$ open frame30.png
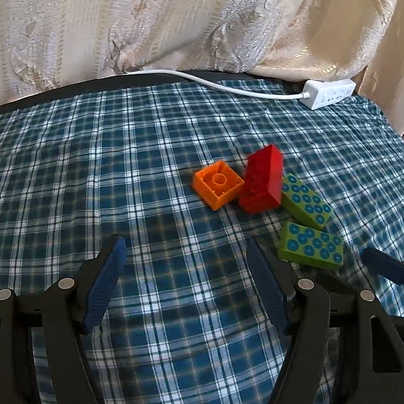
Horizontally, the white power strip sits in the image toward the right.
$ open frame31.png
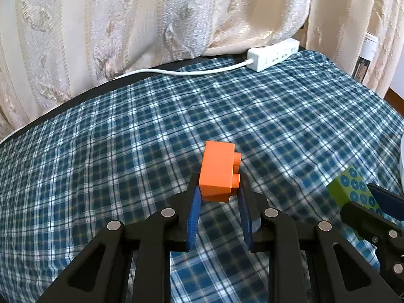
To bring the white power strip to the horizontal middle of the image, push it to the left.
